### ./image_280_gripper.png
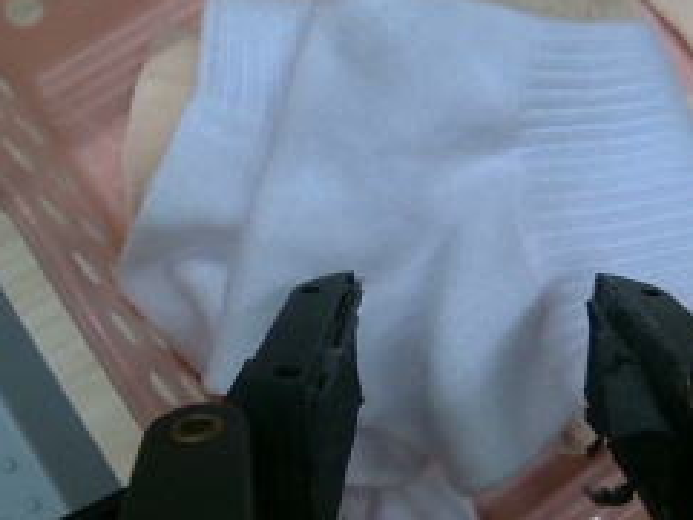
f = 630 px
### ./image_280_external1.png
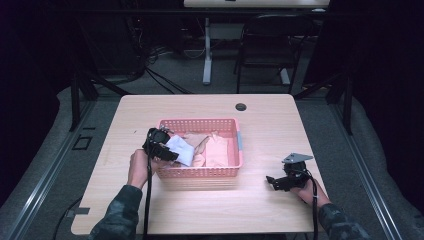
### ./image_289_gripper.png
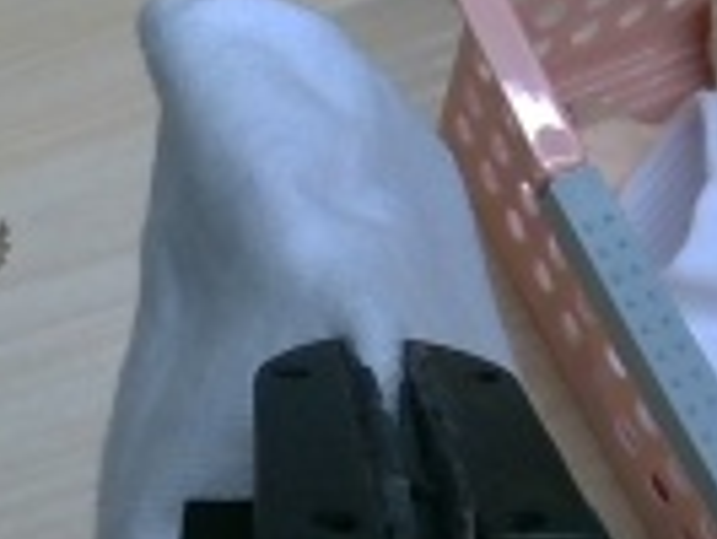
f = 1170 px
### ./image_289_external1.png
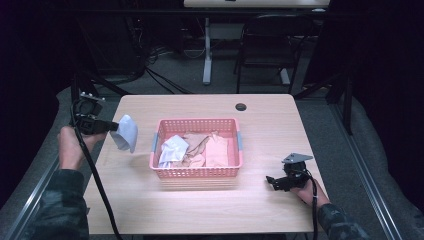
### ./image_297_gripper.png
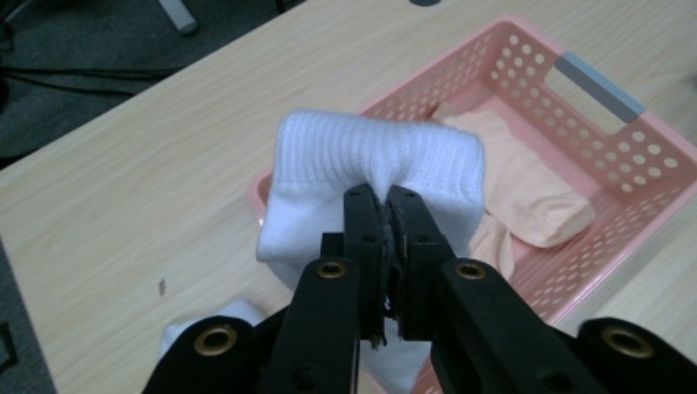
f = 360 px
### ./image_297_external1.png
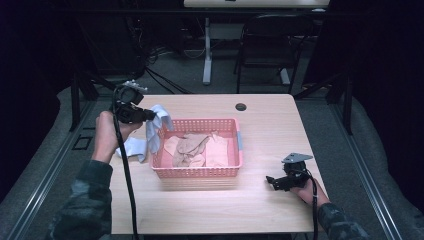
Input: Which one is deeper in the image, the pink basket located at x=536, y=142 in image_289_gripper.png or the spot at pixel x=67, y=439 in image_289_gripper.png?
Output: The spot at pixel x=67, y=439 in image_289_gripper.png
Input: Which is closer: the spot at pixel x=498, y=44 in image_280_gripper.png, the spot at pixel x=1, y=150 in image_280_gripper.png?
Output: The spot at pixel x=498, y=44 in image_280_gripper.png
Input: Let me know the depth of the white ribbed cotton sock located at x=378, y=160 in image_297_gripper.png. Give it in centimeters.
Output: 12.7 centimetres
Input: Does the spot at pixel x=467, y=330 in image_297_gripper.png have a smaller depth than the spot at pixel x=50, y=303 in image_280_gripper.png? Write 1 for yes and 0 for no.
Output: 1
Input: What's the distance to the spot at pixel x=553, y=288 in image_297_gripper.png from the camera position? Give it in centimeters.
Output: 27.7 centimetres
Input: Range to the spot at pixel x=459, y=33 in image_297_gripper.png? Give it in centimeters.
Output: 42.9 centimetres
